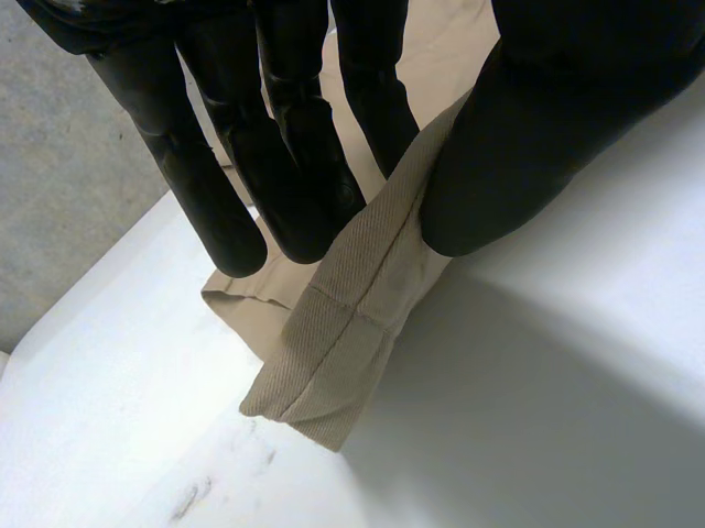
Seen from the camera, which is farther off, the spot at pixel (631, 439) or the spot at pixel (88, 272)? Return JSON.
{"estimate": "spot at pixel (88, 272)"}

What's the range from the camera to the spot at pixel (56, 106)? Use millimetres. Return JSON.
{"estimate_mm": 587}

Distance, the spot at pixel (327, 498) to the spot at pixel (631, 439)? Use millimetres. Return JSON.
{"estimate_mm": 108}

